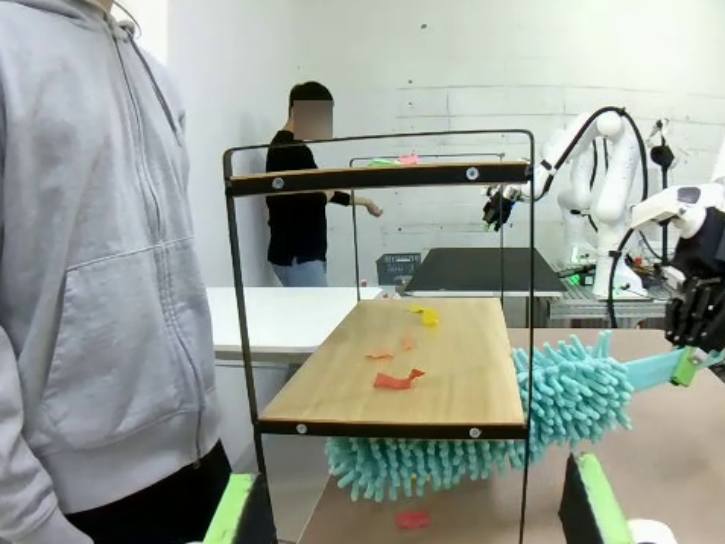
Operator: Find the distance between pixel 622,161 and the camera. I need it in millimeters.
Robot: Looks like 1859 millimeters.
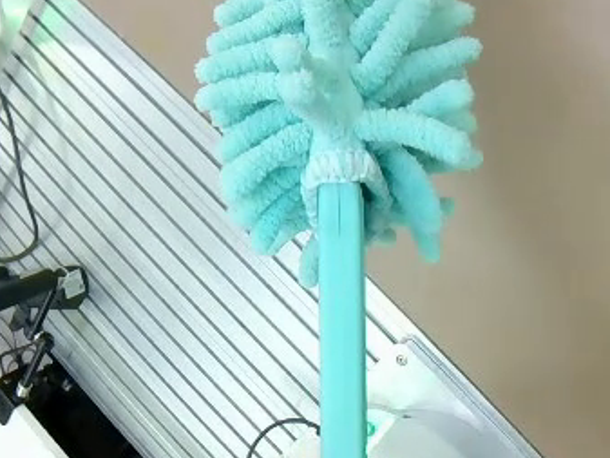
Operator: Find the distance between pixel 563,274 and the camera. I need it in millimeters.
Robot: Looks like 385 millimeters.
